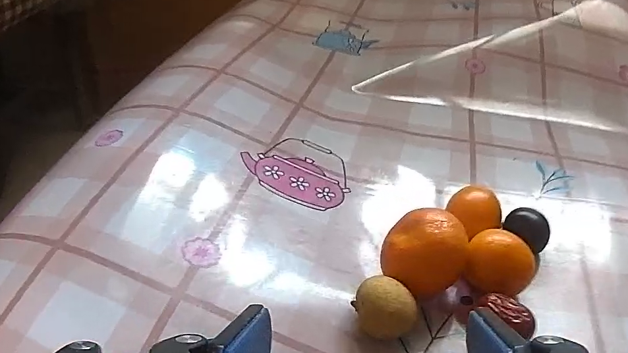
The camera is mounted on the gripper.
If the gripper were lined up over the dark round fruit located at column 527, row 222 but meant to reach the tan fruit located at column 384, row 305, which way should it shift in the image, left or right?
left
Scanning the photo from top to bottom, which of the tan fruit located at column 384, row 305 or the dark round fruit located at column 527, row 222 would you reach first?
the dark round fruit
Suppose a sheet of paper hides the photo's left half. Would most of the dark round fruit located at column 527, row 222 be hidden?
no
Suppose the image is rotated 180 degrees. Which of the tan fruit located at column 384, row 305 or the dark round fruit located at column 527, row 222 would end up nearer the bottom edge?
the dark round fruit
